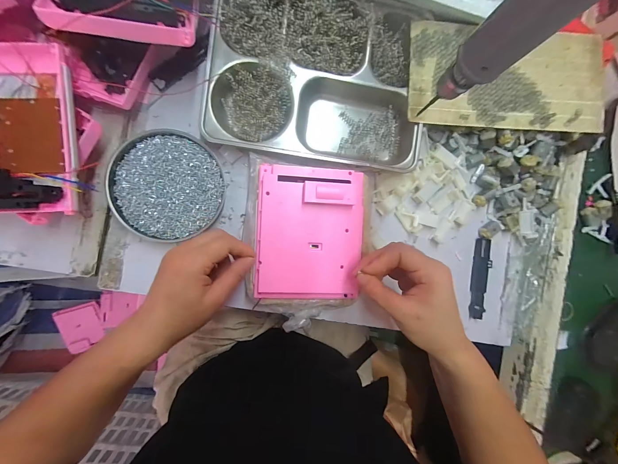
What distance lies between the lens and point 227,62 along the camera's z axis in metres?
0.33

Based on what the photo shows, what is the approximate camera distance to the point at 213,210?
33.8 centimetres

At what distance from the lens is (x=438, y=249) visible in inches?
15.76

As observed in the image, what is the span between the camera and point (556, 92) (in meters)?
0.36

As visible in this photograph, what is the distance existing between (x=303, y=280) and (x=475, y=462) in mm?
278

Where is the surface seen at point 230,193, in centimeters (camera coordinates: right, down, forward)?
(-10.6, -5.3, 36.0)

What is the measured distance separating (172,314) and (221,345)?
0.650 ft

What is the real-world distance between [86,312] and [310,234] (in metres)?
0.99

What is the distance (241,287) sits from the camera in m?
0.36

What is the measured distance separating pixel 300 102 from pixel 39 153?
0.29 m

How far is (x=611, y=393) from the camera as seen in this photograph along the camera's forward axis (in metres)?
0.43

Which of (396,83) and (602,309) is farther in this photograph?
(602,309)

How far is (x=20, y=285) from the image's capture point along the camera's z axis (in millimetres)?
759

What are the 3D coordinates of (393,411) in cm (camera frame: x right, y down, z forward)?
(25.8, 54.5, 80.5)

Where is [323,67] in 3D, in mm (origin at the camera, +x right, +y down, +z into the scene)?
(19, -216, 346)

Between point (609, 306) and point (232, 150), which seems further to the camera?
point (609, 306)

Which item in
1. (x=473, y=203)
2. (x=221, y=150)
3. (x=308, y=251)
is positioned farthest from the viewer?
(x=473, y=203)

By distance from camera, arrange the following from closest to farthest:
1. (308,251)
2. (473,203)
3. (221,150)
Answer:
(308,251), (221,150), (473,203)

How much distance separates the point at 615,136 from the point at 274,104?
20.77 inches

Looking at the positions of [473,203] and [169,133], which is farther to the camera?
[473,203]

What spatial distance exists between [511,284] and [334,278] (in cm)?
29.7

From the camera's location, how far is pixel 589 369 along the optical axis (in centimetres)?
41.7

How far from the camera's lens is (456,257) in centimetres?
40.4
